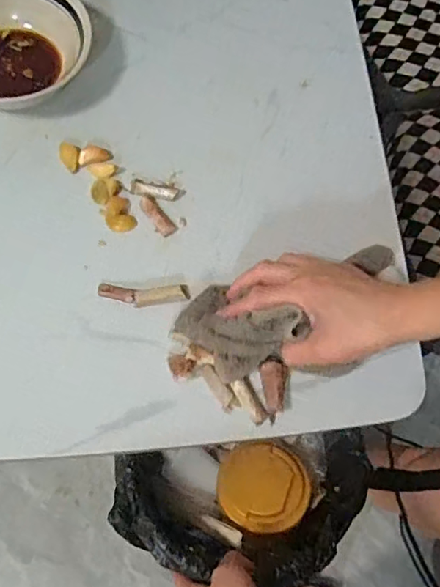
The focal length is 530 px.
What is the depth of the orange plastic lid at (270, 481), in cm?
50.5
